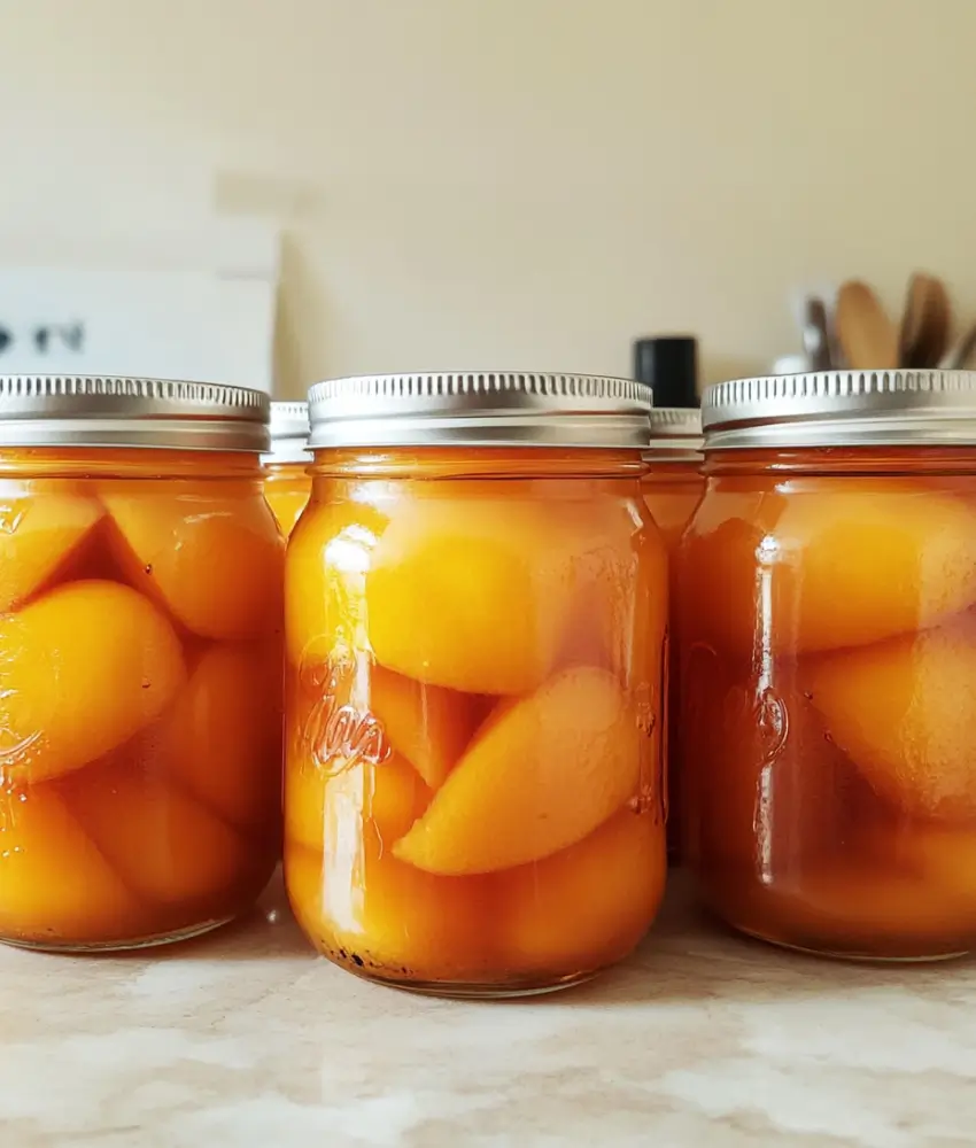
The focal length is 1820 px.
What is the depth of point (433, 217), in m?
0.679
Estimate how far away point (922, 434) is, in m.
0.384
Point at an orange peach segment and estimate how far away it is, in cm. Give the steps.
Position in the image: (534, 777)
Edges: (419, 867), (628, 704)
Apparent size = √((628 - 419)² + (867 - 704)²) = 265 px
Actual size ≈ 5.5 cm
Depth = focal length · actual size / apparent size = 1820 · 5.5 / 265 = 37.8 cm
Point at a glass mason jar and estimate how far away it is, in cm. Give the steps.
Position in the image: (473, 682)
Edges: (473, 994), (478, 374)
Apparent size = √((478 - 473)² + (994 - 374)²) = 620 px
Actual size ≈ 12.9 cm
Depth = focal length · actual size / apparent size = 1820 · 12.9 / 620 = 37.9 cm
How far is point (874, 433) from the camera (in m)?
0.386
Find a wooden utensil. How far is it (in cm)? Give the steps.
Position in the image: (924, 323)
Edges: (919, 369), (930, 276)
Apparent size = √((930 - 919)² + (369 - 276)²) = 94 px
Actual size ≈ 3.5 cm
Depth = focal length · actual size / apparent size = 1820 · 3.5 / 94 = 67.8 cm
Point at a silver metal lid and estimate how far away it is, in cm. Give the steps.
Position in the image: (479, 410)
Edges: (309, 410), (649, 410)
Apparent size = 649 - 309 = 340 px
Actual size ≈ 7.0 cm
Depth = focal length · actual size / apparent size = 1820 · 7.0 / 340 = 37.5 cm
